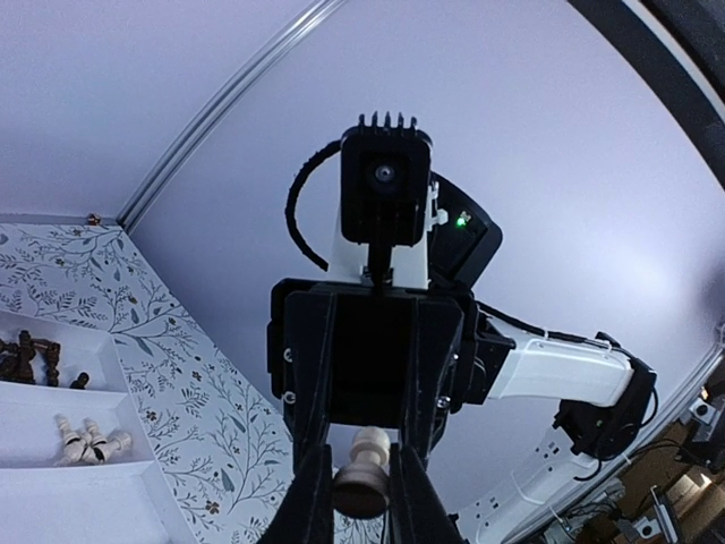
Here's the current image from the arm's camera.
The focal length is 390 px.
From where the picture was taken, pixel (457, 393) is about 19.3 cm away.
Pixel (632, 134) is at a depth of 55.8 cm.
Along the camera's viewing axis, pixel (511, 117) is 59.0 cm out.
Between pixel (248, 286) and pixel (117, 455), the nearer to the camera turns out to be pixel (117, 455).
